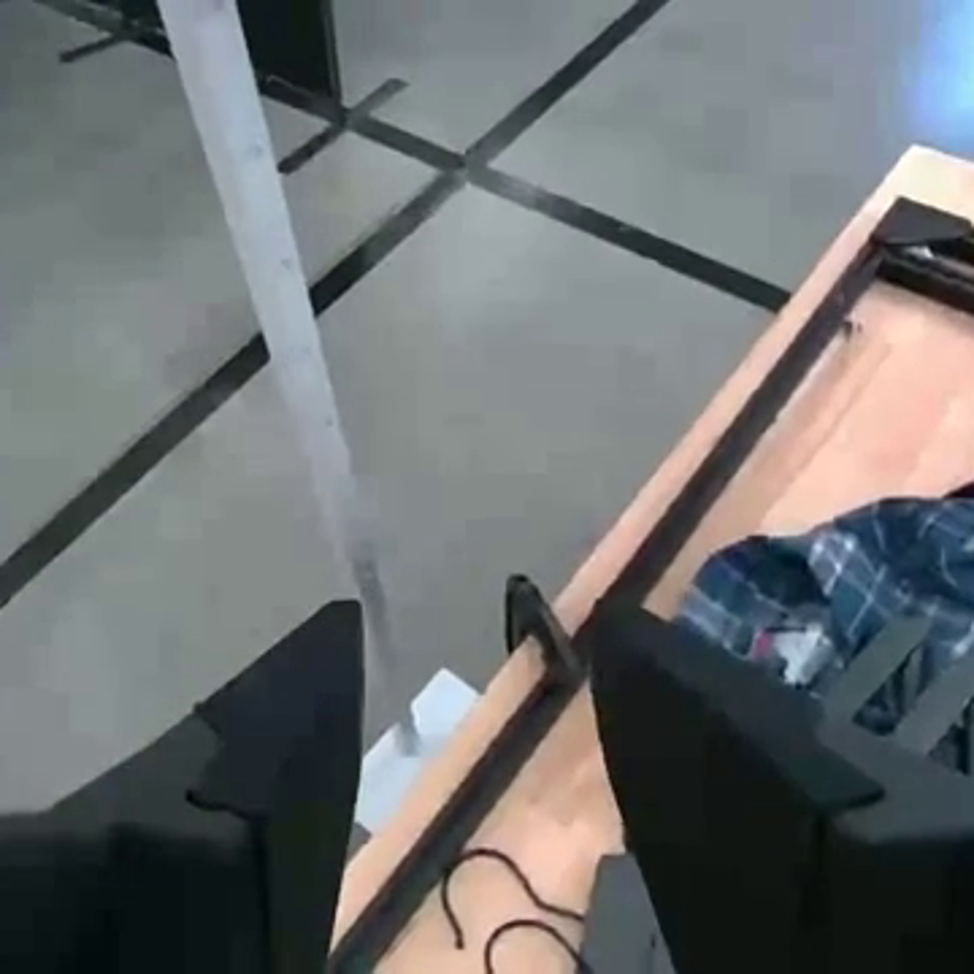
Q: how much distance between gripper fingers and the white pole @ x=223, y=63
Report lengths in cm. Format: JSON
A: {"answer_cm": 37.4}
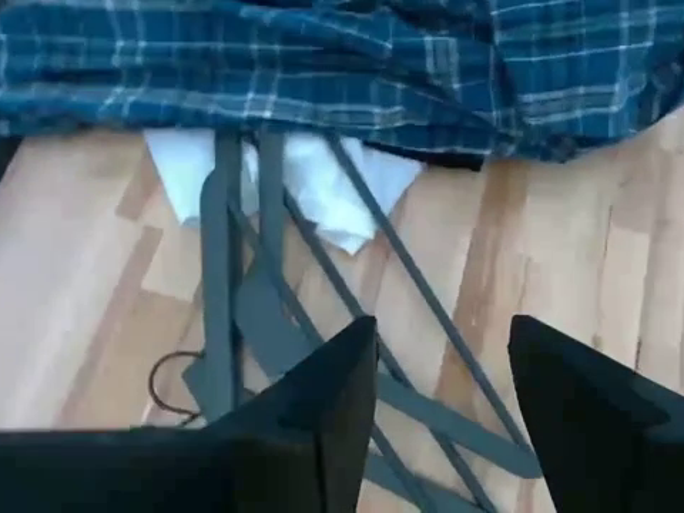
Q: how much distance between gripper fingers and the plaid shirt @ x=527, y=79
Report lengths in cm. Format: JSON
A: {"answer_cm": 33.7}
